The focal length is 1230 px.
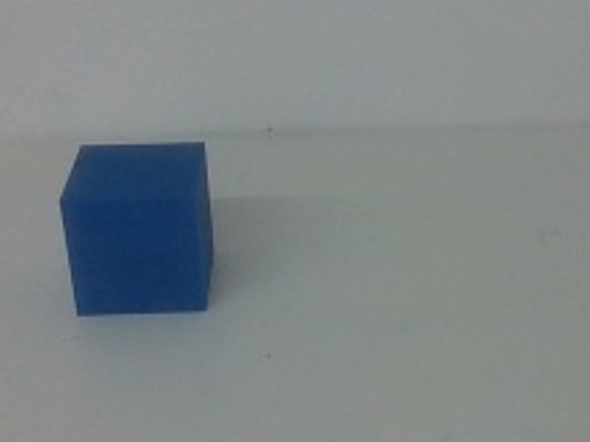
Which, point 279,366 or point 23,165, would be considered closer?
point 279,366

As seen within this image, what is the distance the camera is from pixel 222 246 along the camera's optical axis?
549 millimetres

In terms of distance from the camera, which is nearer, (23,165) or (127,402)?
(127,402)

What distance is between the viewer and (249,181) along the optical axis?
611 millimetres

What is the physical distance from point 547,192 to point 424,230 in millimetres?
69

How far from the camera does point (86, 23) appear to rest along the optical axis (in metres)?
0.643

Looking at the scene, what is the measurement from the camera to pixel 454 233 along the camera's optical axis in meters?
0.546

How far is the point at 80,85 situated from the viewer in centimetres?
65.8

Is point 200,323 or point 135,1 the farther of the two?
point 135,1

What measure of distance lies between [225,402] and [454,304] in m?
0.108

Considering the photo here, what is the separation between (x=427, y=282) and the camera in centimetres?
50.9

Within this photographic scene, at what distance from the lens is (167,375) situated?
45.7 cm

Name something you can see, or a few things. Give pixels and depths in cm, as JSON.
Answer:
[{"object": "blue cube", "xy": [143, 227], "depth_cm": 47.6}]

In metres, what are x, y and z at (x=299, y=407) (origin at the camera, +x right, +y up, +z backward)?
(0.001, -0.066, -0.433)

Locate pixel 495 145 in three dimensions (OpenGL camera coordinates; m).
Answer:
(0.103, 0.038, -0.631)

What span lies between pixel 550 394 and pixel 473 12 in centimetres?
25.9

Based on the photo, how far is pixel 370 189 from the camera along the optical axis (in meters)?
0.593

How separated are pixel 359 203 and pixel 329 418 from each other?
0.175 meters
